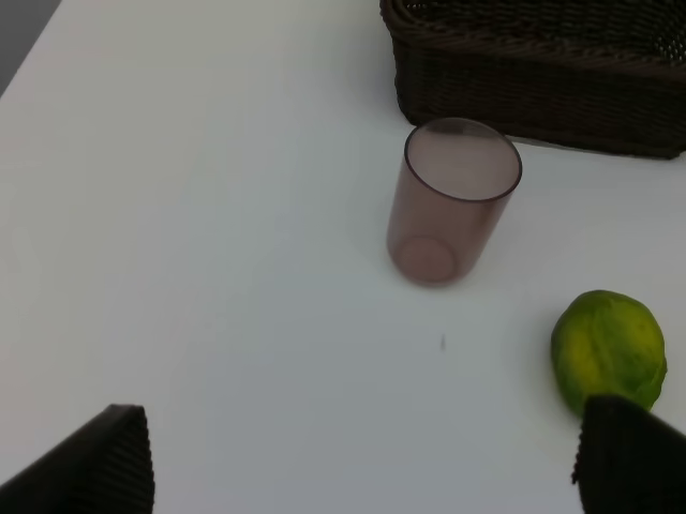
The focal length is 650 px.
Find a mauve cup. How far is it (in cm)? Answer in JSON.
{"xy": [450, 205], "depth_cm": 35.6}
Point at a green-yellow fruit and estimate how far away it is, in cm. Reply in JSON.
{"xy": [608, 347], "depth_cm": 36.0}
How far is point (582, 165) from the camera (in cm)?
52.1
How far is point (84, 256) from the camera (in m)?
0.421
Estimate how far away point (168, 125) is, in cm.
49.6
